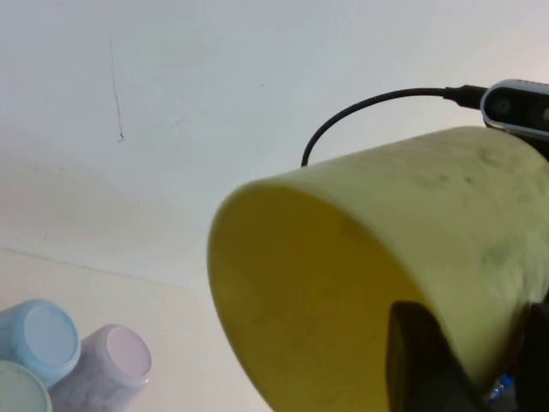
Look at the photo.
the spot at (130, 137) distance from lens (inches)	22.3
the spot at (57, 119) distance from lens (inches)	20.2
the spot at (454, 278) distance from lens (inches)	4.0
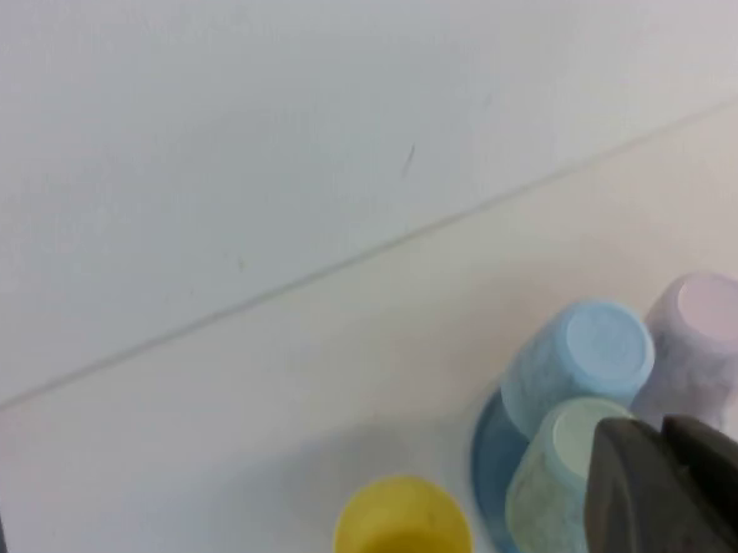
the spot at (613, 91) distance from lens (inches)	26.2
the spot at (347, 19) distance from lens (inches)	18.7
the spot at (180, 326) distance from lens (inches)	24.1
